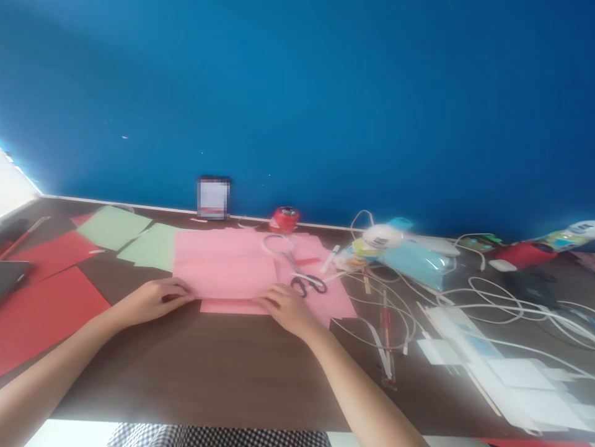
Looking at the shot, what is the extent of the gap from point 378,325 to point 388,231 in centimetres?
23.5

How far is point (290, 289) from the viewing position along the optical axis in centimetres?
36.9

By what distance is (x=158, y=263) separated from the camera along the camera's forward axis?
35.1cm

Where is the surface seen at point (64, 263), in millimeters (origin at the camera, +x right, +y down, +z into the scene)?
(-449, 107, 277)

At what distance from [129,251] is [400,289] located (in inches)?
24.07

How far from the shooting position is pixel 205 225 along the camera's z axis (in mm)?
493

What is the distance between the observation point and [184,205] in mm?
588

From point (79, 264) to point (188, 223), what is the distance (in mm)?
256

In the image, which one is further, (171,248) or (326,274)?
(326,274)

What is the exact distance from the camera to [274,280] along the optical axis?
41.5 centimetres

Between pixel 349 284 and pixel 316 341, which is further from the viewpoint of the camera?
pixel 349 284

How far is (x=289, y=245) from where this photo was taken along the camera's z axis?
520 mm

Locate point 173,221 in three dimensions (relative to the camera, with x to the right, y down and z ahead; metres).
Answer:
(-0.326, -0.007, 0.462)

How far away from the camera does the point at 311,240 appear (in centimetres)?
57.2

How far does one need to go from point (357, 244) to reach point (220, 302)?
1.033 ft

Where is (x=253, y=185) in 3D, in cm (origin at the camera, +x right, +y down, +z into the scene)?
(-21.3, -24.8, 94.5)

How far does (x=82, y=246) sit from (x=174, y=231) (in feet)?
0.64

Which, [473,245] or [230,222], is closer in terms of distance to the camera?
[230,222]

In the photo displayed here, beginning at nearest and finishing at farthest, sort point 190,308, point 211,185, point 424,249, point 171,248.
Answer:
1. point 190,308
2. point 171,248
3. point 211,185
4. point 424,249

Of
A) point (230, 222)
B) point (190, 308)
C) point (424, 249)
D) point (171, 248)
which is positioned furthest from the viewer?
point (424, 249)

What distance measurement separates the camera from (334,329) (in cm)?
39.4

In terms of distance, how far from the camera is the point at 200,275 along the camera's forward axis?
1.163 feet

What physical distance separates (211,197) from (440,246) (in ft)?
2.19
